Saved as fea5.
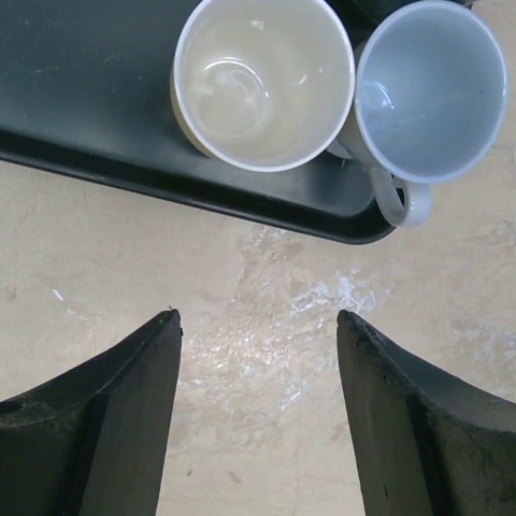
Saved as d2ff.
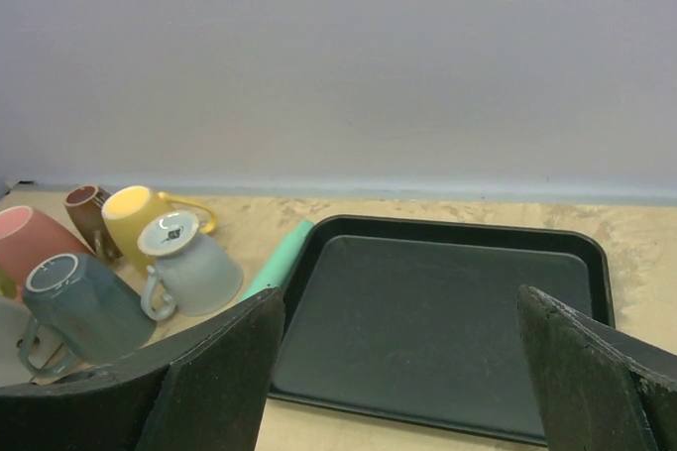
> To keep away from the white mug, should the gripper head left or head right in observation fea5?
Left
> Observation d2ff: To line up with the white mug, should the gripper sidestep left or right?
Left
